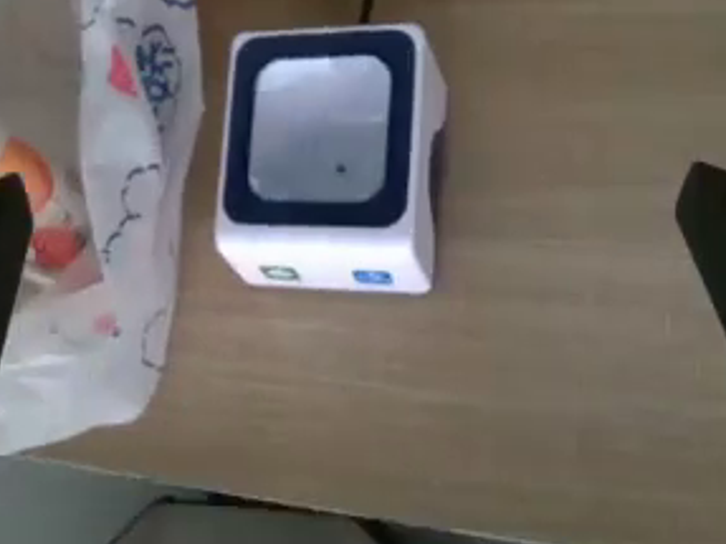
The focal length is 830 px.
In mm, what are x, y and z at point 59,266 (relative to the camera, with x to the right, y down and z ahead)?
(-149, -3, 393)

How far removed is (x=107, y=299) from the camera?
0.336 metres

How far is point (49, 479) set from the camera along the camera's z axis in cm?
118.5

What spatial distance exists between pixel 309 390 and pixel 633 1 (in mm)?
248

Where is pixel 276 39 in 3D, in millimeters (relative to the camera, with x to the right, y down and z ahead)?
(-40, -107, 372)

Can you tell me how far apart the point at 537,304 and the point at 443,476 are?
88mm

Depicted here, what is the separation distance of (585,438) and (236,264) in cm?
17.2

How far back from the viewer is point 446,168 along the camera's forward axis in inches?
16.19

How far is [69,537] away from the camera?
3.790 feet

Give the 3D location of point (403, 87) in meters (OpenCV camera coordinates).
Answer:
(0.017, -0.080, 0.355)

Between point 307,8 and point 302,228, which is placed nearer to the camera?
point 302,228

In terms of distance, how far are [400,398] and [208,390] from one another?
96 millimetres

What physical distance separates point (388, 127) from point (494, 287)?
0.300ft

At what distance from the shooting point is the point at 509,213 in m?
0.397

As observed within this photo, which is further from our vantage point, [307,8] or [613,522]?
[307,8]

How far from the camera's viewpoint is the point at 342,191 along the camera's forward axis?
356 millimetres

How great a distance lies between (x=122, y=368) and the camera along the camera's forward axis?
39.0 cm

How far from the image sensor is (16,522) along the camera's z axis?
117.9 centimetres

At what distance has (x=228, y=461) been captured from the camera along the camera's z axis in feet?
1.290

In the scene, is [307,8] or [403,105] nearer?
[403,105]

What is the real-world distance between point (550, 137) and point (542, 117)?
0.038 ft
